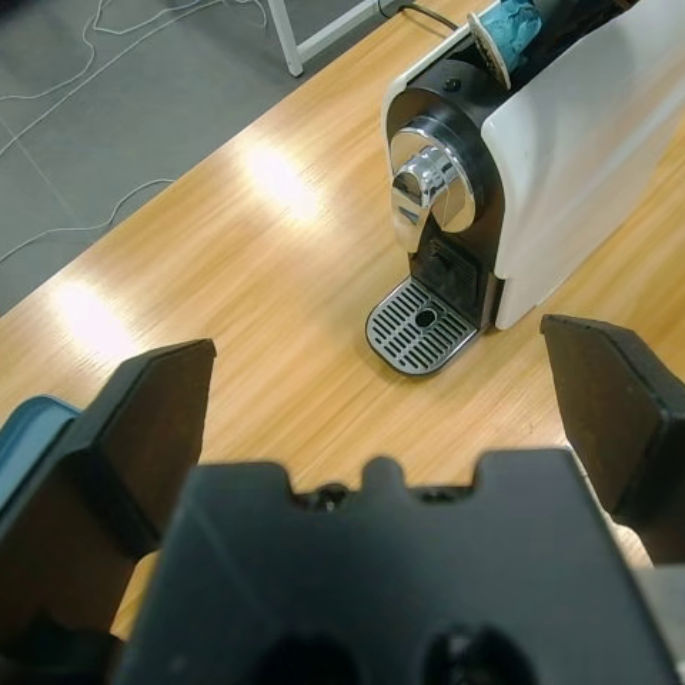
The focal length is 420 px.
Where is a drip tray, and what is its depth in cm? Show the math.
Location: (414, 328)
Opposite edges: (385, 299), (447, 361)
Size in pixels = √((447 − 385)² + (361 − 299)²) = 88 px
Physical size ≈ 8.1 cm
Depth = focal length × physical size / size in pixels = 420 × 8.1 / 88 = 38.7 cm
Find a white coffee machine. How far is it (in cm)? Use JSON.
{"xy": [515, 179], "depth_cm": 21.1}
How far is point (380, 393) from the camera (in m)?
0.38
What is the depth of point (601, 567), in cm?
4.6
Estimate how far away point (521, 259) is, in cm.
27.6
